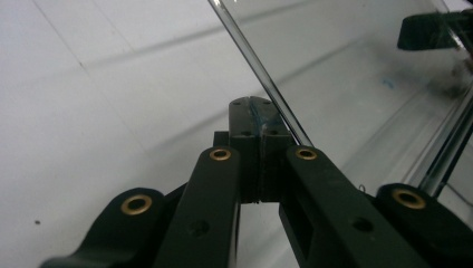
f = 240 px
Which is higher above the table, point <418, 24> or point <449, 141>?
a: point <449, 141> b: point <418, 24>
b
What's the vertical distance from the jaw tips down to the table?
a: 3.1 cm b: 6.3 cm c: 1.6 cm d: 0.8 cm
a
